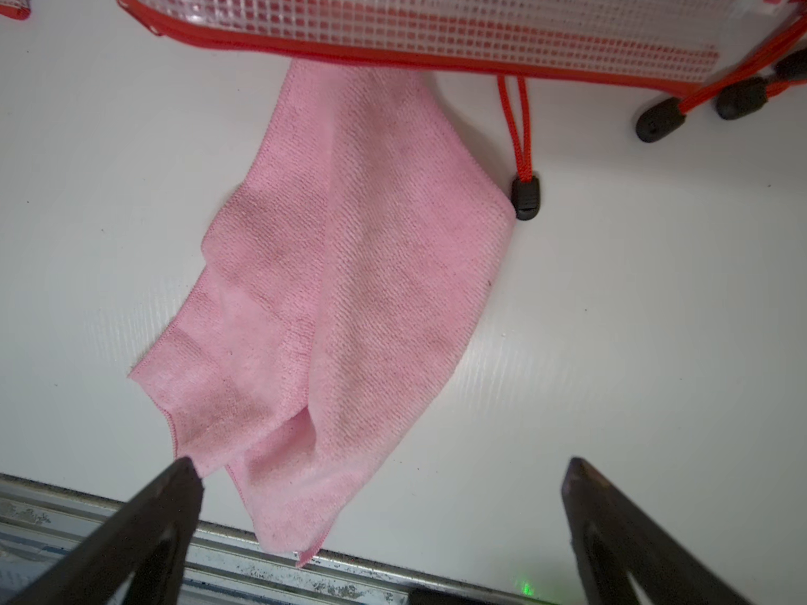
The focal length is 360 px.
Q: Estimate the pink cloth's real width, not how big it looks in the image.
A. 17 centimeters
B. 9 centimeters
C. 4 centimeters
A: A. 17 centimeters
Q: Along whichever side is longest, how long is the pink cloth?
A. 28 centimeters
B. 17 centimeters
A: A. 28 centimeters
